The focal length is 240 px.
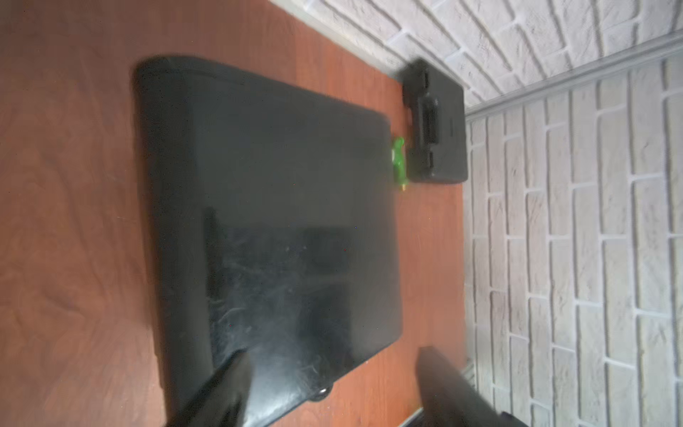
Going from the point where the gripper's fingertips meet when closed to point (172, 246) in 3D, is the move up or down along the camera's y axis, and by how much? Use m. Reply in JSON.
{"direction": "up", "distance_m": 0.038}

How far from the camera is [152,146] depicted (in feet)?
0.385

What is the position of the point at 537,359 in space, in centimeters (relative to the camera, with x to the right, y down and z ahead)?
(53.2, 34.6, 62.9)

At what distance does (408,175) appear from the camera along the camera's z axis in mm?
550

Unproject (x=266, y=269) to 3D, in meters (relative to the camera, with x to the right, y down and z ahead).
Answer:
(-0.041, 0.027, 0.139)

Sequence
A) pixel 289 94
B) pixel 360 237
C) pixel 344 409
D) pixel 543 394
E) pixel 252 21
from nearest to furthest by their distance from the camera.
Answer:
pixel 289 94 → pixel 360 237 → pixel 252 21 → pixel 344 409 → pixel 543 394

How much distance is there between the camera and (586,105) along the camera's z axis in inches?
22.10

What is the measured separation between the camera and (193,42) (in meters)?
0.281

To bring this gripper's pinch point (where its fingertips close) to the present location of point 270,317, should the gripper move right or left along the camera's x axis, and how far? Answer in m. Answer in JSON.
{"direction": "left", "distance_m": 0.039}

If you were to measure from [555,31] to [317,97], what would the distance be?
571 mm

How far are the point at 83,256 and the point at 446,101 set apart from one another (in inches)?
26.15

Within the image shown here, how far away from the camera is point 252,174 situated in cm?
13.4

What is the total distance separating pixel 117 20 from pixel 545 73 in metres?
0.795

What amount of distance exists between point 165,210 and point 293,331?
3.77 inches

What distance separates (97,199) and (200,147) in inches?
7.56

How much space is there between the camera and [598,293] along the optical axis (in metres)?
0.544

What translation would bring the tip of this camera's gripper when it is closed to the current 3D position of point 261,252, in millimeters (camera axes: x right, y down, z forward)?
(-43, -32, 42)

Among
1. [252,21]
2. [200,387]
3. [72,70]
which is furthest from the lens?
[252,21]

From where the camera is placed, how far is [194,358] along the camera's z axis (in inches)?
4.72

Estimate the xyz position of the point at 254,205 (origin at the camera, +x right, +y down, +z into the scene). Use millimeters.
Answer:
(-46, -7, 135)

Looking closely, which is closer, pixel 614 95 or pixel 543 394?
pixel 614 95

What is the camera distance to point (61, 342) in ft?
0.689

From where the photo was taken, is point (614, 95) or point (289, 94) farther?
point (614, 95)

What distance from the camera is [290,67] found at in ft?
1.202

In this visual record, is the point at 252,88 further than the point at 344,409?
No

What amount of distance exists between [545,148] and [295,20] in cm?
66.7

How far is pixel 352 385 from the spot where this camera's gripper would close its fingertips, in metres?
0.415
